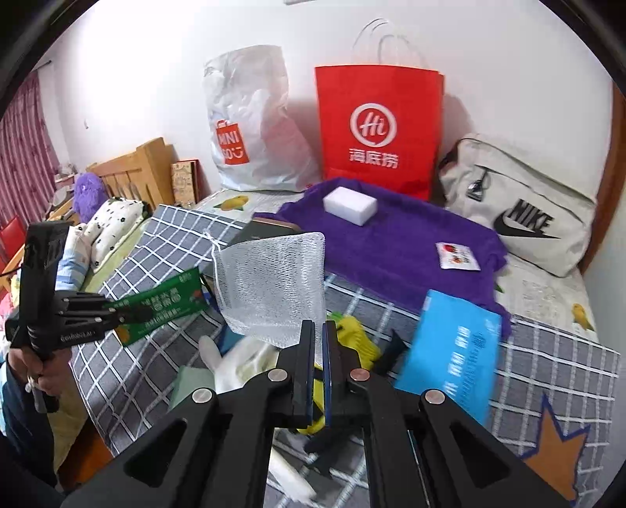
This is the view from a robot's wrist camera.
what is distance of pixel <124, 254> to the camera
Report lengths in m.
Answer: 0.847
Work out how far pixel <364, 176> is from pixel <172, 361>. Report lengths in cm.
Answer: 45.2
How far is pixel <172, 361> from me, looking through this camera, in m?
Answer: 0.233
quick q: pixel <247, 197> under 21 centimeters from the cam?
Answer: no
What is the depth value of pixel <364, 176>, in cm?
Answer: 45.3
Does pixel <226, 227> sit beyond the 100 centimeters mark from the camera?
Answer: no
